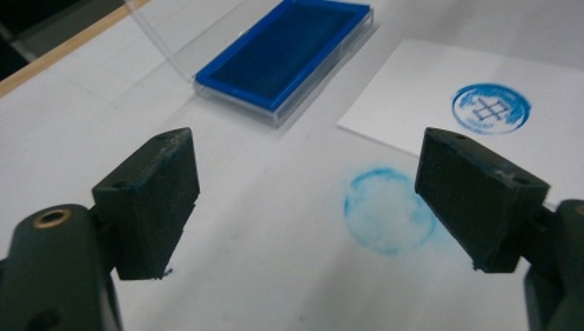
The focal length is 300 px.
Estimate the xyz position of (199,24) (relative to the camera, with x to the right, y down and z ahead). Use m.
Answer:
(-0.101, -0.154, 0.324)

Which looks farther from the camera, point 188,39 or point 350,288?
point 188,39

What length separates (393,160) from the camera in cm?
17.2

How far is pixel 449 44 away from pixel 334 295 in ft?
0.653

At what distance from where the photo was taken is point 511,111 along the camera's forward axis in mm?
176

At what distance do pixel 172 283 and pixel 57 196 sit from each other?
12.4cm

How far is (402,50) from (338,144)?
0.102 meters

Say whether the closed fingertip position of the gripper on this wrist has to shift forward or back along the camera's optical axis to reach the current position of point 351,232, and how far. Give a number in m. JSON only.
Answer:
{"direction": "forward", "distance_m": 0.044}

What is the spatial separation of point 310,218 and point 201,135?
0.349 feet

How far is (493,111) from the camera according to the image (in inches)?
7.02

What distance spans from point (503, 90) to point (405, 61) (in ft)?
0.218

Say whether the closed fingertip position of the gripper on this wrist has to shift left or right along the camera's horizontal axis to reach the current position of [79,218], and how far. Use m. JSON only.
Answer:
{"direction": "left", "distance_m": 0.053}

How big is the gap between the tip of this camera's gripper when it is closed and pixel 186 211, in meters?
0.045

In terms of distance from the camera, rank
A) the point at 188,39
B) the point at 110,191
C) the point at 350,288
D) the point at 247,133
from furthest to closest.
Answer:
the point at 188,39
the point at 247,133
the point at 350,288
the point at 110,191

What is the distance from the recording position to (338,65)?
0.234 meters

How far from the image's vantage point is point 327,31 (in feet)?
0.788

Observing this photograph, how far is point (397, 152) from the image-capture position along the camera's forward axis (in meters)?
0.175

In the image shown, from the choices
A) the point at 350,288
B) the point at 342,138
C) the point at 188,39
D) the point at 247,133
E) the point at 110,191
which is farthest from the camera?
the point at 188,39

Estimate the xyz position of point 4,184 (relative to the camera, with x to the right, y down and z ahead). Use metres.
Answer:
(-0.221, 0.014, 0.228)

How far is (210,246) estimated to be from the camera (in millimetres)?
163

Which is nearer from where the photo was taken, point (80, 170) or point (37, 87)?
point (80, 170)

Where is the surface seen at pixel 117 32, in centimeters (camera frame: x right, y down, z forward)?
(-20.8, -15.9, 35.4)

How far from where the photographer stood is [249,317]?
0.137 meters

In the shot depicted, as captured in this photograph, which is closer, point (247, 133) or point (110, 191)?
point (110, 191)

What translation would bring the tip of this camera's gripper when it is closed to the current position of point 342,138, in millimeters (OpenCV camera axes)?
(27, -12, 82)

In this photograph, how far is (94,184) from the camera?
0.687 ft

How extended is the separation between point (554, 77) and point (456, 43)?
6.6 cm
